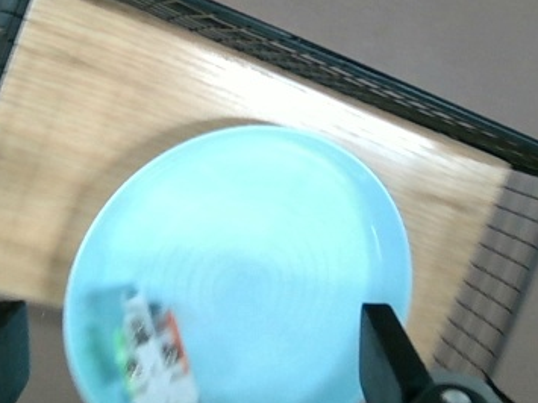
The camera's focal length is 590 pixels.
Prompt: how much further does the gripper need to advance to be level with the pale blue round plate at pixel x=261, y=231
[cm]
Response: 14.9 cm.

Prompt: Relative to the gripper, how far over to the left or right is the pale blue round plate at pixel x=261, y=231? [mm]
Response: 26 mm right.

